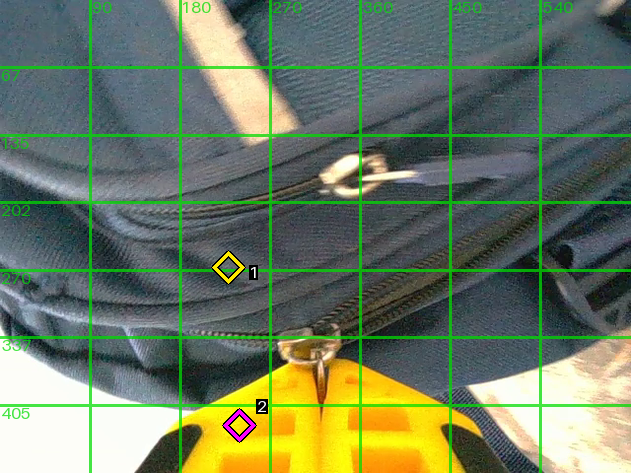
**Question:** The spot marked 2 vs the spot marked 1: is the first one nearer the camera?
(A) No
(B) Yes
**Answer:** (B) Yes

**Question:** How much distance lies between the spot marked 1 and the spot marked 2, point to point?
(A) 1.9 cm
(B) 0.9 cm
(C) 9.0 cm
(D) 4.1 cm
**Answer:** (D) 4.1 cm

